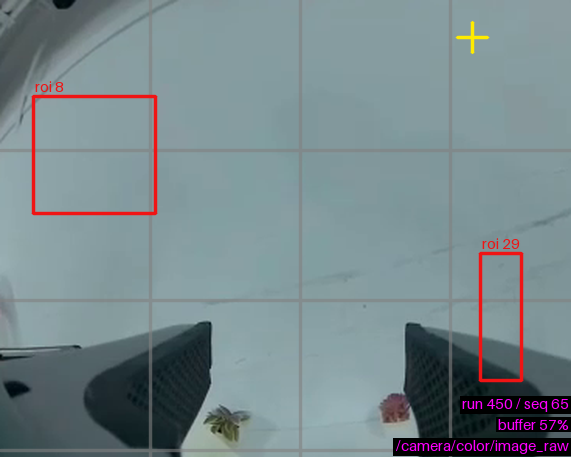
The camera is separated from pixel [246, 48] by 0.526m.
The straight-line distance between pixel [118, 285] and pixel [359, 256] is 0.590m.
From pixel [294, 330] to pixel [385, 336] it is 0.173m.
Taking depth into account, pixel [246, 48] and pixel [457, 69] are 0.545m apart.
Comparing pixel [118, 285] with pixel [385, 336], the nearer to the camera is pixel [385, 336].
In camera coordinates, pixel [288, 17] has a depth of 0.509m.
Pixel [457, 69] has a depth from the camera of 0.397m.
